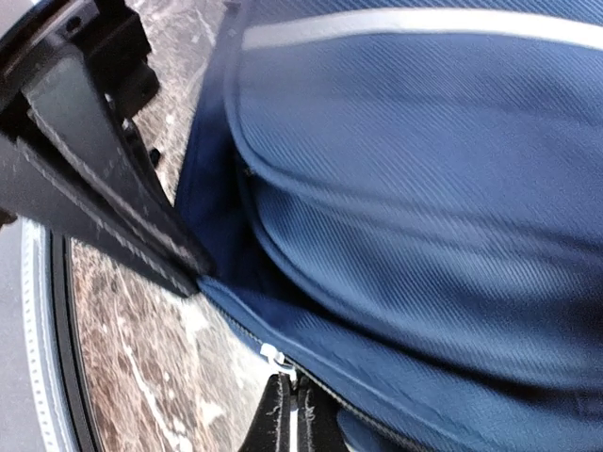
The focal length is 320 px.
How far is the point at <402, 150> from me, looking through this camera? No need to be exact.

6 cm

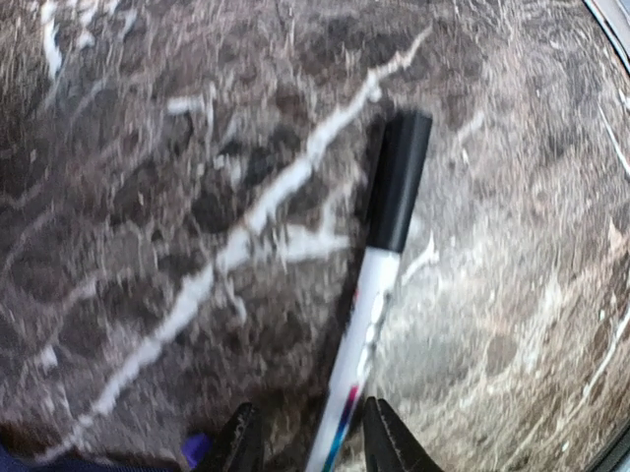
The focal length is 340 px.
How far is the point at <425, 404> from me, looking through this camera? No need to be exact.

10 cm

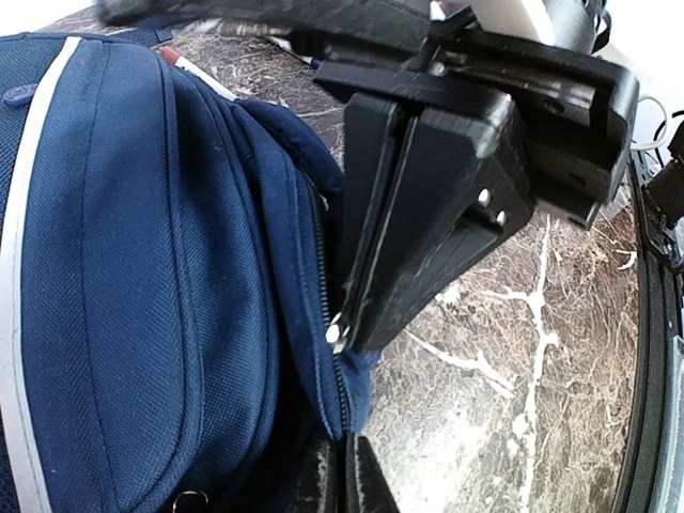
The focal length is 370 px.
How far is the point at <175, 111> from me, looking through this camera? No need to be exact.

12 cm

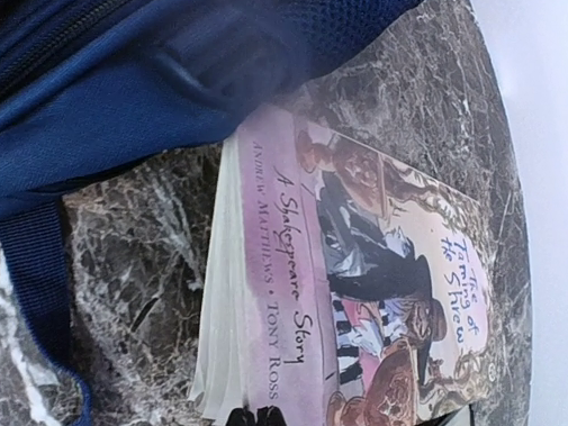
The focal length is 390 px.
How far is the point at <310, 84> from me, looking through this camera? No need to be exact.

18 cm

